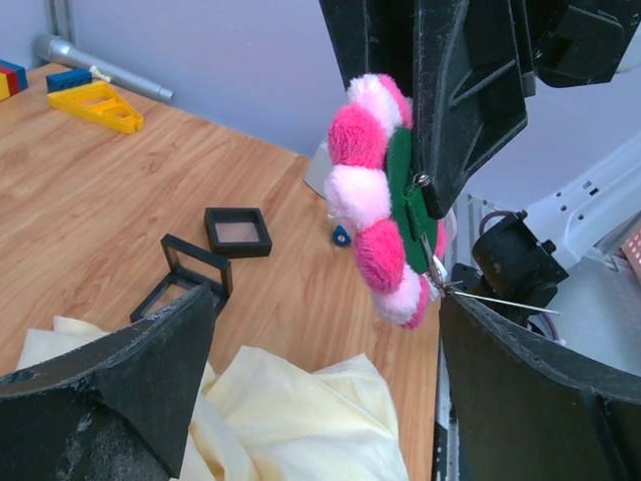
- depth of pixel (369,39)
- 14.7 cm
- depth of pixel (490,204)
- 76.9 cm
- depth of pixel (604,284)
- 67.5 cm
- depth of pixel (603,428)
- 6.0 cm
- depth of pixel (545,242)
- 41.7 cm
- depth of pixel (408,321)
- 11.8 cm
